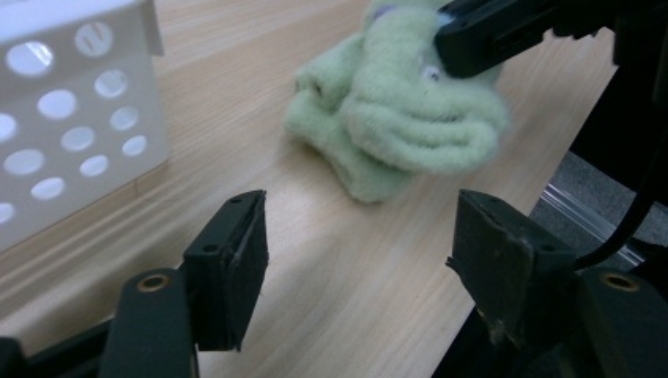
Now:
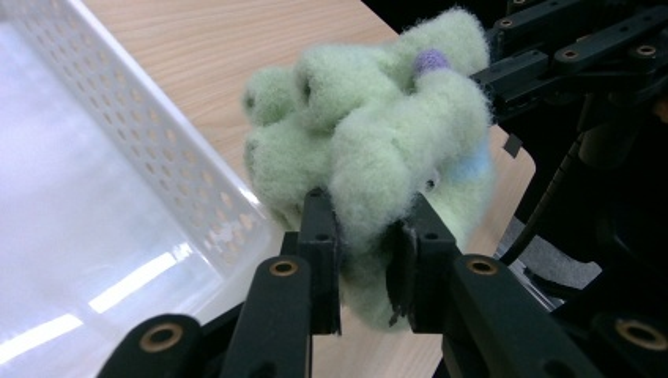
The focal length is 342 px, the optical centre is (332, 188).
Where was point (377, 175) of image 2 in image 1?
moved
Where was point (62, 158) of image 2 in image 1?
out of view
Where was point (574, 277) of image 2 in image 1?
out of view
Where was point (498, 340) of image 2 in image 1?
on the gripper
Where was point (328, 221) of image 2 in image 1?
on the gripper
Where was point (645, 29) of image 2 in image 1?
moved
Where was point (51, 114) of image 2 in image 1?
out of view
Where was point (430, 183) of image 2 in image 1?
moved
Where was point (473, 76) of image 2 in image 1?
moved
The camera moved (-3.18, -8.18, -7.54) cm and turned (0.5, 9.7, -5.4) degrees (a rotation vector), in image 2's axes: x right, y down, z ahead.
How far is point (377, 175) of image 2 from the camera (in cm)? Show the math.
Same point in image 1: it moved, so can't triangulate
Depth by eye ~ 7.5 cm
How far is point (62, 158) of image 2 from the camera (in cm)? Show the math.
Same point in image 1: out of view, so can't triangulate
Depth by eye ~ 21.2 cm
